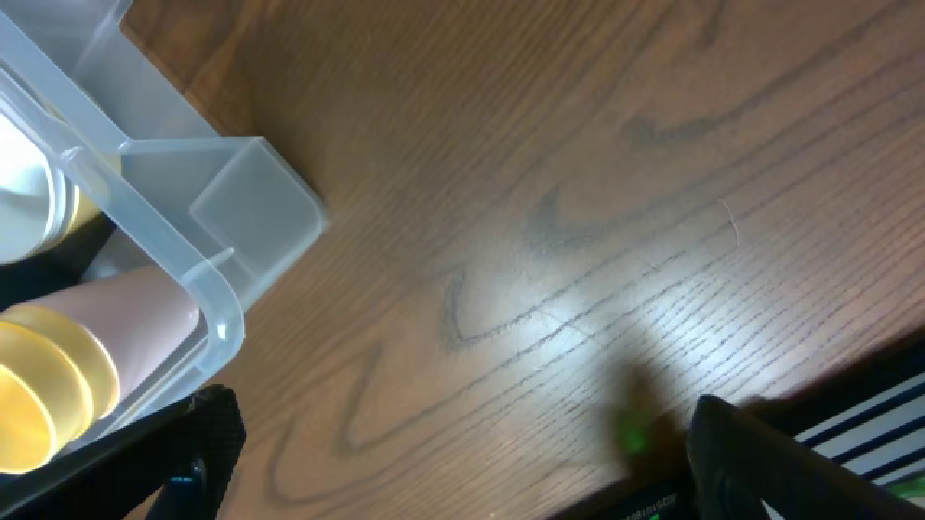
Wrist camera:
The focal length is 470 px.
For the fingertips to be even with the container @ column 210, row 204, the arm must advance 0.219 metres.
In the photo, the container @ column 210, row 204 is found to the left of the gripper.
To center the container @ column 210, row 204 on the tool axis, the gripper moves 0.163 metres left and 0.023 metres down.
